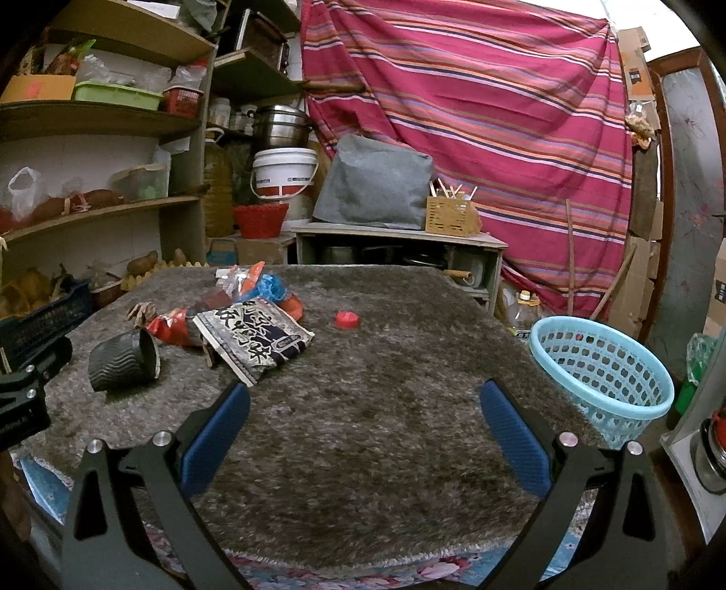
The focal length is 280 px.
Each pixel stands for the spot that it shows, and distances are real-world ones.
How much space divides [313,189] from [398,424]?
1194 mm

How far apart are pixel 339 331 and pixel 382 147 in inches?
34.28

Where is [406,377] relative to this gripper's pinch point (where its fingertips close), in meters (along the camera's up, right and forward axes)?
(-0.042, 0.040, 0.135)

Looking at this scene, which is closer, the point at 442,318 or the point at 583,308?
the point at 442,318

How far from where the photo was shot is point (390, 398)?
235mm

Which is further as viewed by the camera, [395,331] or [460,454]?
[395,331]

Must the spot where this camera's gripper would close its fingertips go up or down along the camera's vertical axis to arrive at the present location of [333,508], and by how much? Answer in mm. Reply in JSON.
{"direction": "down", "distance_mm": 91}

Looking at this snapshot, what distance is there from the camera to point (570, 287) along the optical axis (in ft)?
3.938

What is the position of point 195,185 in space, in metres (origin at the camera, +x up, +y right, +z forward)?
(0.414, -0.623, 0.834)

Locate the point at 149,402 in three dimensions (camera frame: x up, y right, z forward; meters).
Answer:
(-0.100, -0.206, 0.194)

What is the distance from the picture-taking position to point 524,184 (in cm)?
111.9

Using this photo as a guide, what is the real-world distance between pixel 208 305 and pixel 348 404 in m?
0.263

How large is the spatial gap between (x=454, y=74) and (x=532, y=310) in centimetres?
116.9

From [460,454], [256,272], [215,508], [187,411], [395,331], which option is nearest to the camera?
[215,508]

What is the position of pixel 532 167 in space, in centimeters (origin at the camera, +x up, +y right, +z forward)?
(64.2, 82.2, 108.5)

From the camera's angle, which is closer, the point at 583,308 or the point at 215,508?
the point at 215,508

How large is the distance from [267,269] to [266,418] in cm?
44.2

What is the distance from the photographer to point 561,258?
3.928ft

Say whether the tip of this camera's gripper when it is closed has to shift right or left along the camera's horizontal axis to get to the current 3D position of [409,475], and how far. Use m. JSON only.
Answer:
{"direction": "right", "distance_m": 0.028}

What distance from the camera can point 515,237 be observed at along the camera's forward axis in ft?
3.986

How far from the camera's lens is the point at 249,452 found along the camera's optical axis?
167mm

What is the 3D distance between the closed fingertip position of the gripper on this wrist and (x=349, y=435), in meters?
0.092

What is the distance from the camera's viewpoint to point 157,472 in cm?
4.7

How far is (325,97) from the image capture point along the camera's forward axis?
45.69 inches

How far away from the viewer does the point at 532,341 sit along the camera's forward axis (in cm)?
30.6

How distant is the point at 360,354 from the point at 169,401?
0.684 ft

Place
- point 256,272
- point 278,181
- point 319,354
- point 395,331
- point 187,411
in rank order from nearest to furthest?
point 187,411
point 319,354
point 395,331
point 256,272
point 278,181
